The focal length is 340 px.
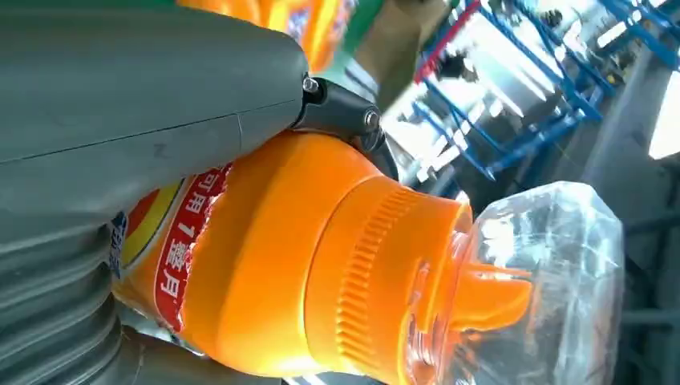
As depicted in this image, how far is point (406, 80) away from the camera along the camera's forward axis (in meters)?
0.88
